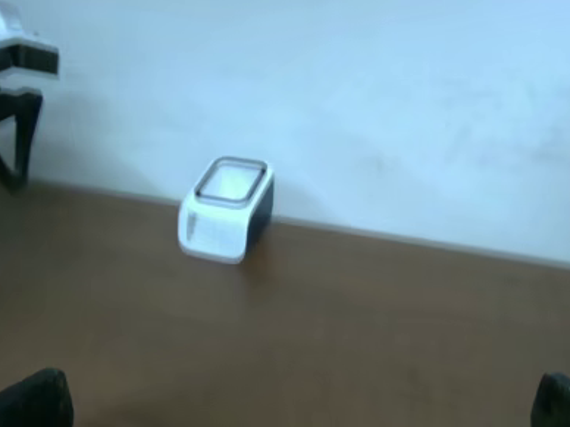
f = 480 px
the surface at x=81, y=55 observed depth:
27.4in
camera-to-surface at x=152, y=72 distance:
26.5in
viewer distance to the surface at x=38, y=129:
30.4in
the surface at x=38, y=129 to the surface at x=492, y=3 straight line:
26.7in
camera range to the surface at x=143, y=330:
17.7in
